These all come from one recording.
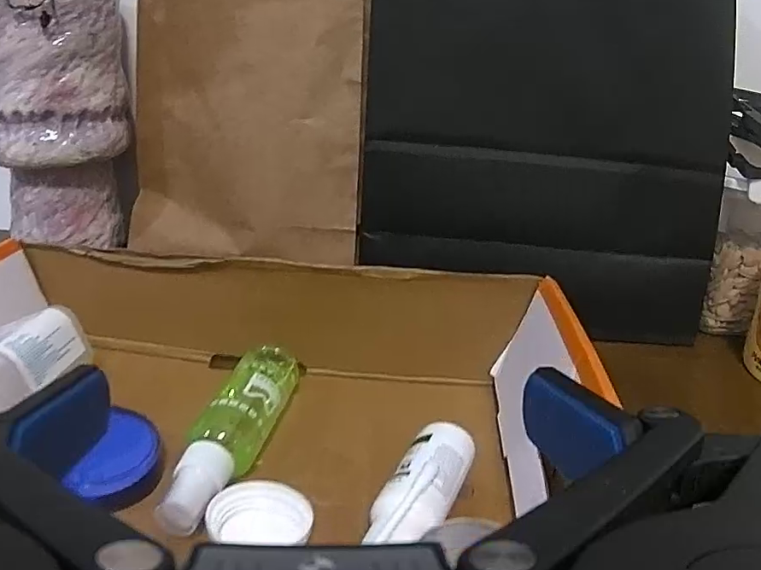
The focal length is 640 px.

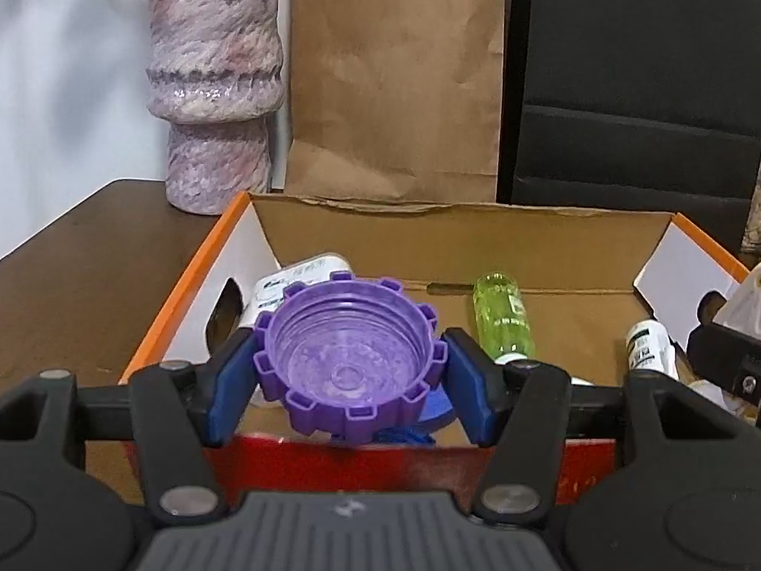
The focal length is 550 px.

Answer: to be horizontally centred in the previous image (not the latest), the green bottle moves right.
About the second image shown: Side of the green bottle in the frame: right.
